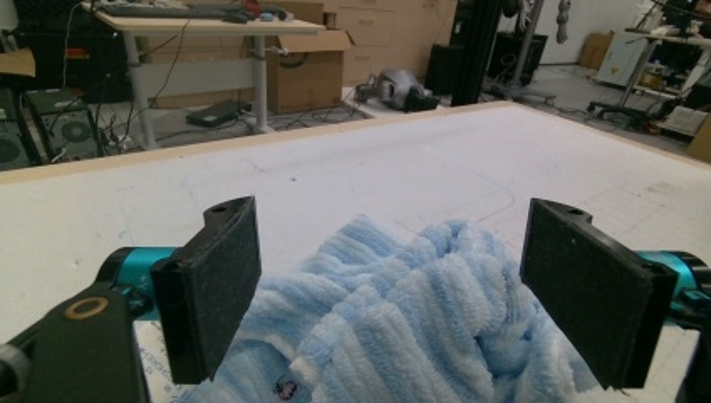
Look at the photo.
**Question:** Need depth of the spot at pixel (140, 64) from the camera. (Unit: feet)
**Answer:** Around 5.1 ft.

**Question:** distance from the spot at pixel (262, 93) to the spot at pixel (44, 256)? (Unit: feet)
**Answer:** Around 6.1 ft.

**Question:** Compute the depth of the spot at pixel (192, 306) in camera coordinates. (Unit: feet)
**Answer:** Around 0.2 ft.

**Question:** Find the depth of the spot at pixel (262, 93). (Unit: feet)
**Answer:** Around 6.4 ft.

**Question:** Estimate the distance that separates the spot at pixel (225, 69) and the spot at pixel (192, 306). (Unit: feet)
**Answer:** Around 6.7 ft.

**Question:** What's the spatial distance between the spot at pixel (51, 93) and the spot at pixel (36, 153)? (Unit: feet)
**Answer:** Around 0.9 ft.

